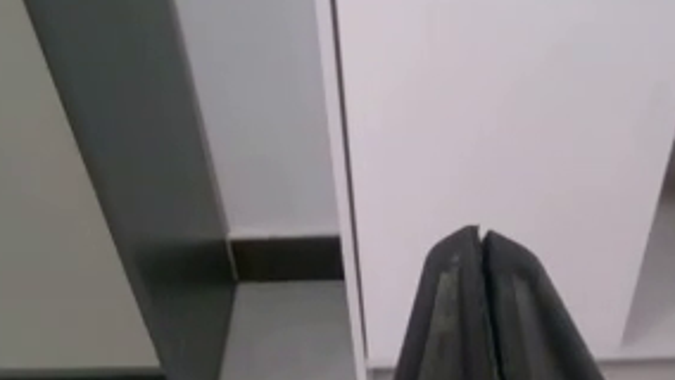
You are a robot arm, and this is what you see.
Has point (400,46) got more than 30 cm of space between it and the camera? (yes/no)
yes
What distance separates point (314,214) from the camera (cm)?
101.0 cm
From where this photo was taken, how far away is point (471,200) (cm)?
62.5 cm
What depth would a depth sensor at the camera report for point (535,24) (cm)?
53.3 cm
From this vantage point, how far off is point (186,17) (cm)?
86.4 cm
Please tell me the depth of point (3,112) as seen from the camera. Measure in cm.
60.0 cm
